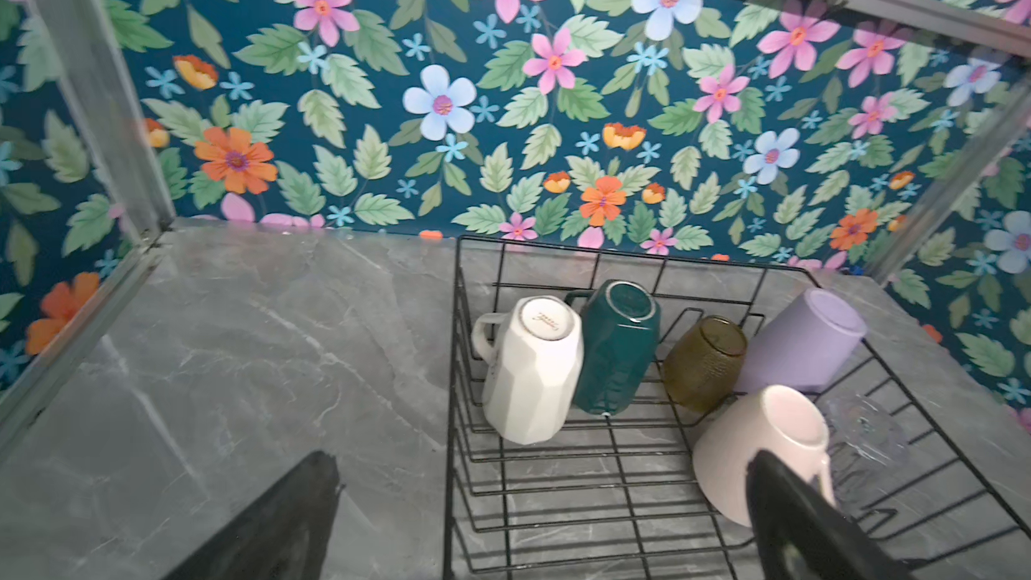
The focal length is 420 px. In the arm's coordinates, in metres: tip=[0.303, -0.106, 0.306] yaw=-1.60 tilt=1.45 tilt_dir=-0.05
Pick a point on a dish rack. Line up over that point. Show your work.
Dish rack: at (582, 519)
Spot straight below the gripper: below the picture
Error right in the picture ≈ 0.103 m
Error up in the picture ≈ 0.125 m
Picture right, in the arm's axes = (cos(yaw), sin(yaw)) = (cos(-1.60), sin(-1.60)) = (-0.029, -1.000)
Picture up, in the arm's axes = (-sin(yaw), cos(yaw)) = (1.000, -0.029)
Move = error right * picture right + error up * picture up = 0.103 * (-0.029, -1.000) + 0.125 * (1.000, -0.029) = (0.122, -0.107) m
Goal = tip + move = (0.303, -0.106) + (0.122, -0.107) = (0.425, -0.213) m
Distance to move = sqrt(0.122^2 + (-0.107)^2) = 0.162 m
Lined up already (within 0.02 m)? 0.162 >= 0.02, so no
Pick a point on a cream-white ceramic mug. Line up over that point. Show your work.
Cream-white ceramic mug: at (773, 420)
Spot straight below the gripper: below the picture
Error right in the picture ≈ 0.223 m
Error up in the picture ≈ 0.145 m
Picture right, in the arm's axes = (cos(yaw), sin(yaw)) = (cos(-1.60), sin(-1.60)) = (-0.029, -1.000)
Picture up, in the arm's axes = (-sin(yaw), cos(yaw)) = (1.000, -0.029)
Move = error right * picture right + error up * picture up = 0.223 * (-0.029, -1.000) + 0.145 * (1.000, -0.029) = (0.139, -0.227) m
Goal = tip + move = (0.303, -0.106) + (0.139, -0.227) = (0.442, -0.333) m
Distance to move = sqrt(0.139^2 + (-0.227)^2) = 0.266 m
Lined up already (within 0.02 m)? 0.266 >= 0.02, so no
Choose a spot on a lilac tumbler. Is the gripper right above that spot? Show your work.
Lilac tumbler: at (798, 350)
Spot straight below the gripper: below the picture
Error right in the picture ≈ 0.300 m
Error up in the picture ≈ 0.232 m
Picture right, in the arm's axes = (cos(yaw), sin(yaw)) = (cos(-1.60), sin(-1.60)) = (-0.029, -1.000)
Picture up, in the arm's axes = (-sin(yaw), cos(yaw)) = (1.000, -0.029)
Move = error right * picture right + error up * picture up = 0.300 * (-0.029, -1.000) + 0.232 * (1.000, -0.029) = (0.223, -0.307) m
Goal = tip + move = (0.303, -0.106) + (0.223, -0.307) = (0.526, -0.413) m
Distance to move = sqrt(0.223^2 + (-0.307)^2) = 0.379 m
Lined up (within 0.02 m)? 0.379 >= 0.02, so no
